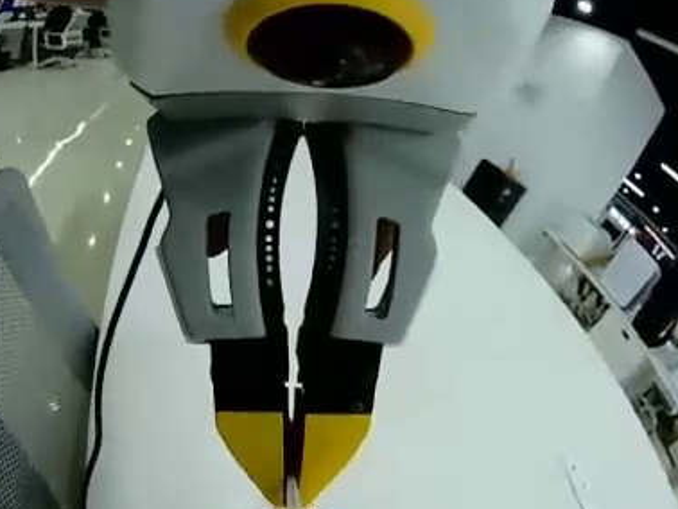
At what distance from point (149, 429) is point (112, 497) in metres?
0.06

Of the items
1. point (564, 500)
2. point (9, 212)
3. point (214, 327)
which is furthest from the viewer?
point (564, 500)

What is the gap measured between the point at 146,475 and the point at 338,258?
216 mm

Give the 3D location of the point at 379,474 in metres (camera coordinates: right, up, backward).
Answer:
(0.041, -0.192, -0.294)

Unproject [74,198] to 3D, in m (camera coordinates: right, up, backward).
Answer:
(-1.436, 0.389, -1.722)

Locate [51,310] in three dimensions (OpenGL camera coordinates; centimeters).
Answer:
(-22.2, -3.4, -23.0)

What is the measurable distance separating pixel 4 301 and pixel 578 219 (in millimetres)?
2741

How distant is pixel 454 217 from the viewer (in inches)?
43.75

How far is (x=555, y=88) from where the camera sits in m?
2.00

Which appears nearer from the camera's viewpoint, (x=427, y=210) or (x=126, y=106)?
(x=427, y=210)

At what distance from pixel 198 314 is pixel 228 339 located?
1.3cm

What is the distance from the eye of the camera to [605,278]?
188.9 centimetres

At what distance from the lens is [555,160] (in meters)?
2.16

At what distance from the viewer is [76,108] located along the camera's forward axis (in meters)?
2.68

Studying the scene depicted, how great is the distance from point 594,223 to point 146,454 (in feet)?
8.95

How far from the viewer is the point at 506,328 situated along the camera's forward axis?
26.51 inches

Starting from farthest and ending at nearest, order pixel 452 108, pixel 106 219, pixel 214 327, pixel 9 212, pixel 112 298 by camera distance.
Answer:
pixel 106 219 → pixel 112 298 → pixel 9 212 → pixel 214 327 → pixel 452 108

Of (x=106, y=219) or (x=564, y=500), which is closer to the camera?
(x=564, y=500)

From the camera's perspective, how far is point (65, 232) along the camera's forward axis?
1494mm

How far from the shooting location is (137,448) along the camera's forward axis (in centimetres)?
21.4

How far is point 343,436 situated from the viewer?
0.12 m

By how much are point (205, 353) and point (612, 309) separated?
90.32 inches

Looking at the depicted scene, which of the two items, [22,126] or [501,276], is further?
[22,126]
